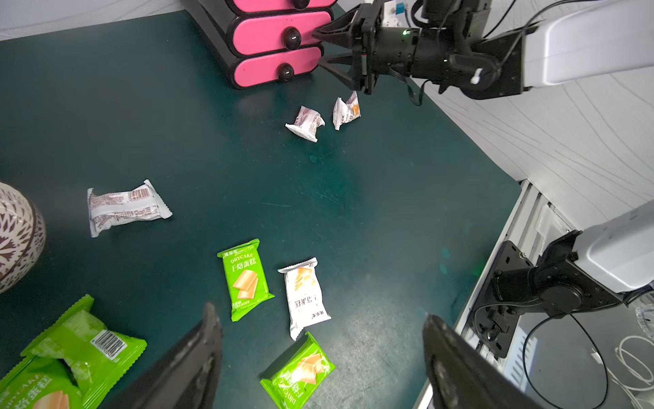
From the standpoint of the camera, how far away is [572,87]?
0.419 m

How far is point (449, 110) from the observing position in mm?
579

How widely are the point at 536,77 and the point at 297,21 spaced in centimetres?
31.4

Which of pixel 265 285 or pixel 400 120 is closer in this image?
pixel 265 285

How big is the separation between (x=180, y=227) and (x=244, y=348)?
160 mm

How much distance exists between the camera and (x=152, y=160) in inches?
12.36

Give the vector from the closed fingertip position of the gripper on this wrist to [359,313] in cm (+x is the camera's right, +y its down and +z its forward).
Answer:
(4.9, 9.9, 22.3)

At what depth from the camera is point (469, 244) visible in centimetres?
42.3

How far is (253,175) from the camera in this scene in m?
0.350

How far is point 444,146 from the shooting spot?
510mm

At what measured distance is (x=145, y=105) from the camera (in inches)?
13.43

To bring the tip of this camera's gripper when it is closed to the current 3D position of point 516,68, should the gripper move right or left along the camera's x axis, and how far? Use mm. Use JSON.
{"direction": "right", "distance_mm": 189}

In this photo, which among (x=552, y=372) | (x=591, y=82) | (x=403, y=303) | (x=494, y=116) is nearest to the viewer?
(x=403, y=303)

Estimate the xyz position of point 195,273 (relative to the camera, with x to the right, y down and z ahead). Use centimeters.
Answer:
(-15.6, 8.6, 27.9)

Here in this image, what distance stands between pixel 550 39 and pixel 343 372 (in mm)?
386

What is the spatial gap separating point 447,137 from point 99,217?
0.613 meters

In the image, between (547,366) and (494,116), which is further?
(494,116)

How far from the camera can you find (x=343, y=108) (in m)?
0.427

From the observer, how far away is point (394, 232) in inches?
15.18

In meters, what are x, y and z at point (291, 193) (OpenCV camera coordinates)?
(-0.050, -0.006, 0.357)

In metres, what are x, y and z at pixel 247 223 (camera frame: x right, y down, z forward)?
(-0.106, 0.033, 0.320)

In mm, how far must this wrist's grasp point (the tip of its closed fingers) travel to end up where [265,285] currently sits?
211

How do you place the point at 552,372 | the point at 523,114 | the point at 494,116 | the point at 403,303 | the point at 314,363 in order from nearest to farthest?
the point at 314,363, the point at 403,303, the point at 552,372, the point at 523,114, the point at 494,116

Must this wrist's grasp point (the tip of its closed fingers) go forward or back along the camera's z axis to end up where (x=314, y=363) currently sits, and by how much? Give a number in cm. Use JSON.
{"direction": "forward", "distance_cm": 16.9}

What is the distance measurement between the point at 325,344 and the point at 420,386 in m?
0.142

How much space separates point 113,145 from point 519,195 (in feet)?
2.509

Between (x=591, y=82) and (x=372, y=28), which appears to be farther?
(x=591, y=82)
